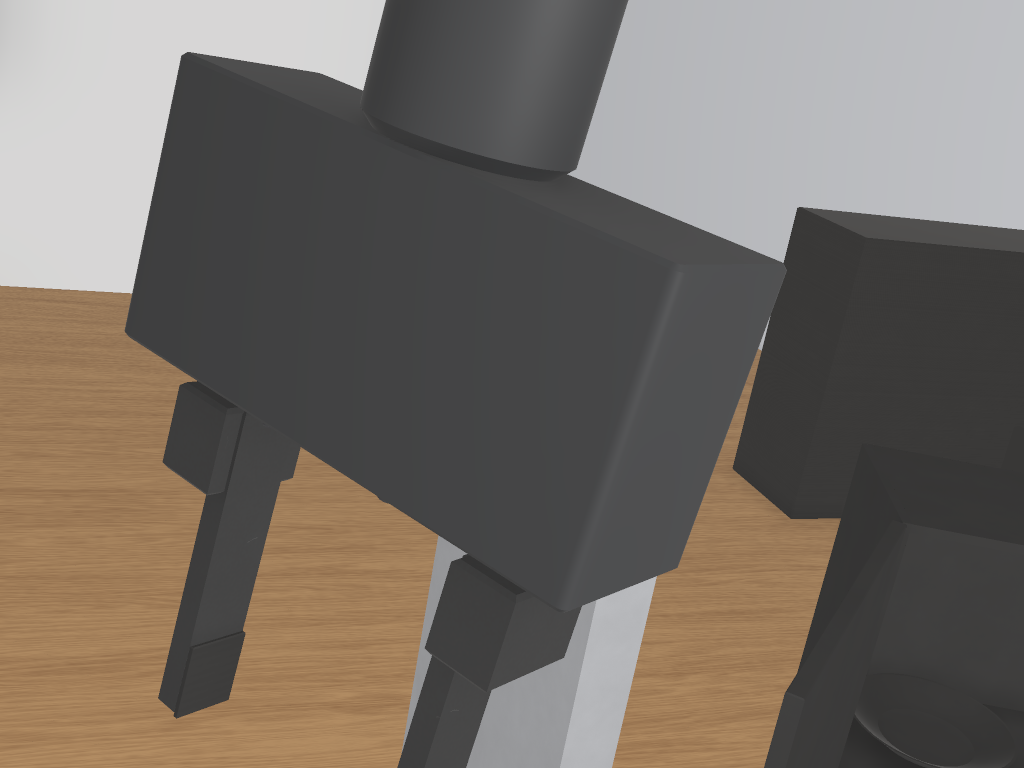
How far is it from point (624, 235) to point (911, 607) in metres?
1.324

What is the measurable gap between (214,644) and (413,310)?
0.115 meters

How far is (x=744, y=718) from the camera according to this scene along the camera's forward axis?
241.5cm

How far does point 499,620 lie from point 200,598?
0.091 m

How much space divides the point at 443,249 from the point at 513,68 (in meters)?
0.034

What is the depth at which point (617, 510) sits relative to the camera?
0.219 meters

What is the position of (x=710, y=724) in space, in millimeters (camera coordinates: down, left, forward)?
(630, -367, 2376)

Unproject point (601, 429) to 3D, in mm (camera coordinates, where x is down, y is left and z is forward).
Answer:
(7, -15, 212)

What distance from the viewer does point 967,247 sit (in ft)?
10.568

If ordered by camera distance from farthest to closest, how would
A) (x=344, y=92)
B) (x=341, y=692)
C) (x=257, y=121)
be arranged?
(x=341, y=692) → (x=344, y=92) → (x=257, y=121)

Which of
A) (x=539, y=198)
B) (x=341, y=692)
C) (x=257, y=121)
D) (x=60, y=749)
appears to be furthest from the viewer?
(x=341, y=692)

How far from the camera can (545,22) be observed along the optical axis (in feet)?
0.731

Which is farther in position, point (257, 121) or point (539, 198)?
point (257, 121)

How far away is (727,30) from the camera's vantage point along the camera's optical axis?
479.2 cm

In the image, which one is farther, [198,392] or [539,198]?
[198,392]

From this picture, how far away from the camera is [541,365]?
218 millimetres

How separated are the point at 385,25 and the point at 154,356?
357.5 cm

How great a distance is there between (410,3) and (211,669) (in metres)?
0.166

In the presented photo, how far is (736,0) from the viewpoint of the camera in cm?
474.8

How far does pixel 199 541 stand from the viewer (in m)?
0.294

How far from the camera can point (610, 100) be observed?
17.281 ft

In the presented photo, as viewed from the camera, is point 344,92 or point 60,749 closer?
point 344,92

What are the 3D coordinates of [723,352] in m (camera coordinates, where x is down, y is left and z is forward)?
(-0.006, -0.037, 0.226)
